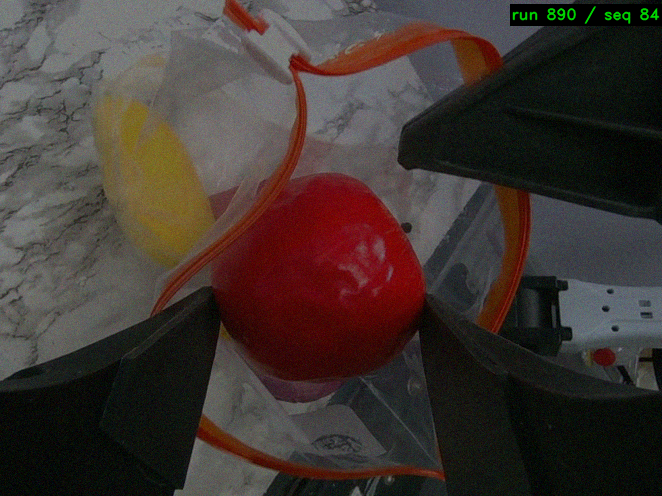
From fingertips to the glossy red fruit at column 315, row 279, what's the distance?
~3.0 cm
